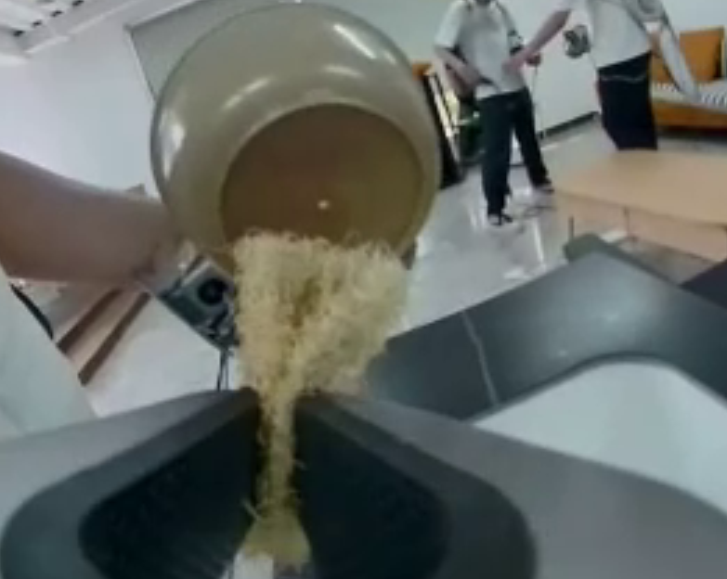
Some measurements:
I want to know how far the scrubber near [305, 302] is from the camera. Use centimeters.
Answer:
12.0 cm.
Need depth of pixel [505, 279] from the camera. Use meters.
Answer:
2.163 m.
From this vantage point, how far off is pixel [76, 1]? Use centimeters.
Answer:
279.7 cm.
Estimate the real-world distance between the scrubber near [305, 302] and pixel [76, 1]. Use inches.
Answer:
183.7 in.
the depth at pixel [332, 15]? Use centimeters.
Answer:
11.6 cm.
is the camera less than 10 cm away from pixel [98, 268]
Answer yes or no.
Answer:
No.
